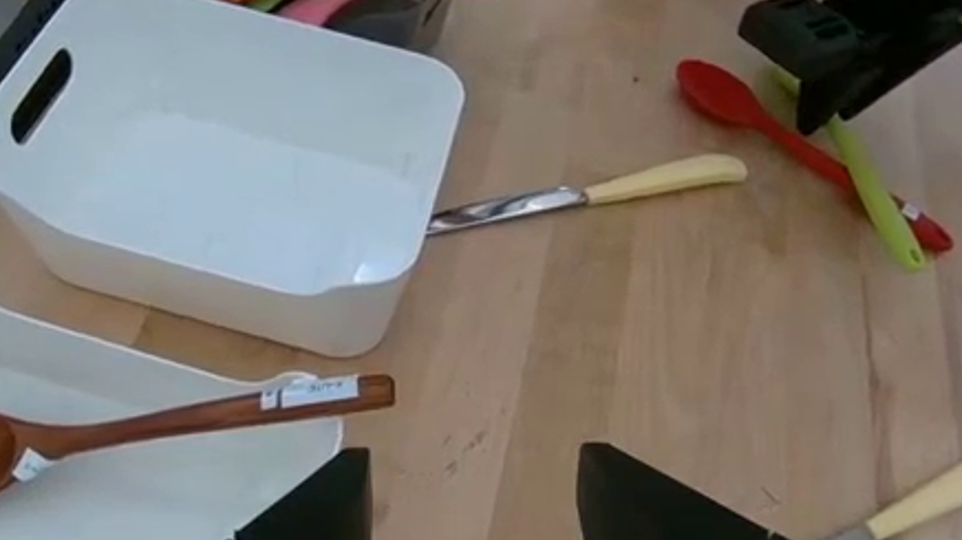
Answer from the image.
Prompt: If the robot picked up the white bin located at (217,179) and carried it to the white paper label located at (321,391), would that object end up farther from the camera or closer to it than where it started?
Response: Closer.

Prompt: With a reach of 500mm from the fingertips, would the gripper be able to touch the small white tag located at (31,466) without moving the arm? (Y/N)
Response: Y.

Prompt: The white paper label is the target. Which way does the small white tag have to move in the image to reach it, right or left?
Response: Right.

